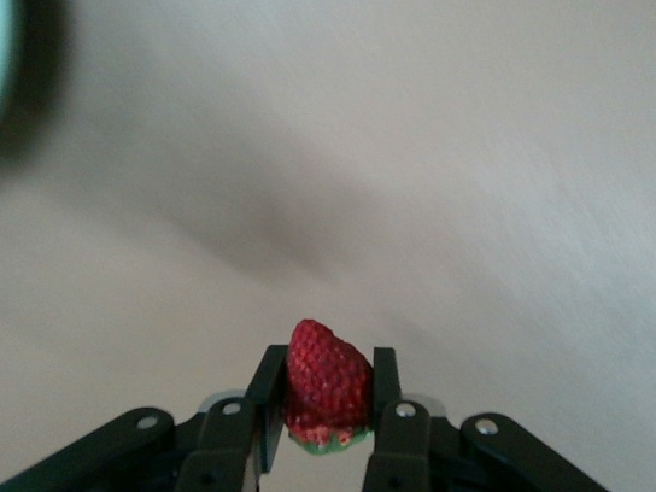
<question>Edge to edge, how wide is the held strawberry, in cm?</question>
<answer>2.5</answer>
